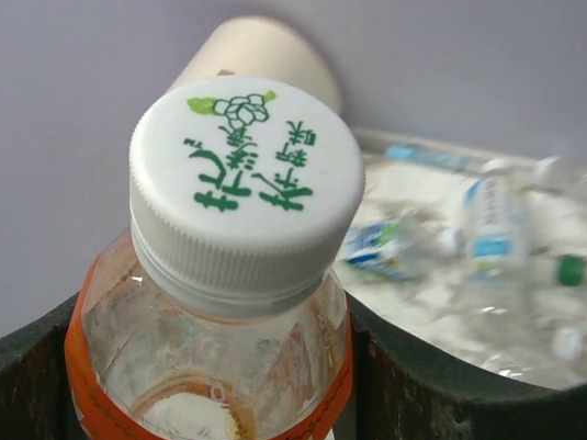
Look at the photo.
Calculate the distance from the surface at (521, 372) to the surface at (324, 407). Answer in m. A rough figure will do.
It's about 0.46 m.
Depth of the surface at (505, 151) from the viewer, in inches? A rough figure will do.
Somewhere near 25 in.
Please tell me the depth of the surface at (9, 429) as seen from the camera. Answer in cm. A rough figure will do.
The surface at (9, 429) sits about 7 cm away.
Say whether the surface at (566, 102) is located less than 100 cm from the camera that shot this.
Yes
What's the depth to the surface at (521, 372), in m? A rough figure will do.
The surface at (521, 372) sits about 0.48 m away.
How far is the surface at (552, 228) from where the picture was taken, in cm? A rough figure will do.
The surface at (552, 228) sits about 56 cm away.
